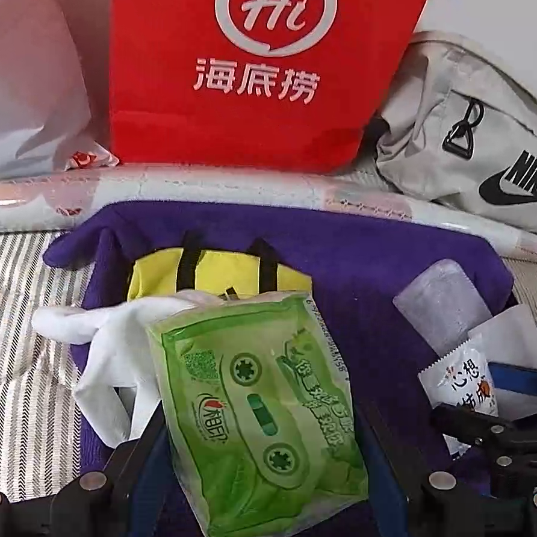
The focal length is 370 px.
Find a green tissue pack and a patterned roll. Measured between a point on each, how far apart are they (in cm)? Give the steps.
Green tissue pack: at (260, 427), depth: about 9.9 cm
Patterned roll: at (212, 186), depth: about 24.2 cm
Difference in the image plane: about 12.4 cm
Depth difference = 24.2 - 9.9 = 14.3 cm
Total distance = sqrt(difference in the image plane^2 + depth difference^2) = sqrt(12.4^2 + 14.3^2) = 18.9 cm
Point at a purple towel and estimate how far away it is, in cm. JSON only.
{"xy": [363, 270], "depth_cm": 27.6}
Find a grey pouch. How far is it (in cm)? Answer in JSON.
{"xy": [483, 150], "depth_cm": 29.4}
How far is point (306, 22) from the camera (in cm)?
20.2
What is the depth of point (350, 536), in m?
0.146
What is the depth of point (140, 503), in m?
0.071
